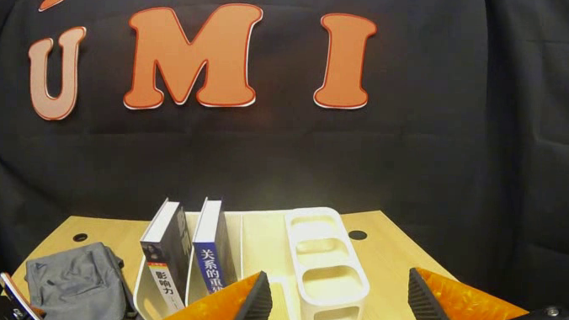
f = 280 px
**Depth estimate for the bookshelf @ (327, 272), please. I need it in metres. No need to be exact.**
0.39 m

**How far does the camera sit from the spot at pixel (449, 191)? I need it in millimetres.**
885 mm

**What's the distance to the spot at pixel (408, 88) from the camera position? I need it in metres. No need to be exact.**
0.73 m

